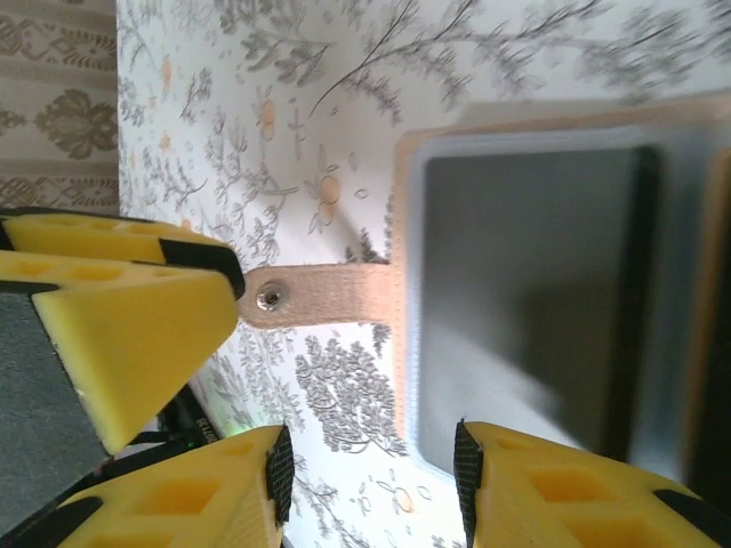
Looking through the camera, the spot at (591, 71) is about 9.9 centimeters away.
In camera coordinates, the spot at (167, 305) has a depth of 9.5 centimeters.
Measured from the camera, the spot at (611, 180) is 9.8 centimeters away.
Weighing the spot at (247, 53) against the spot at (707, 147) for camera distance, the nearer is the spot at (707, 147).
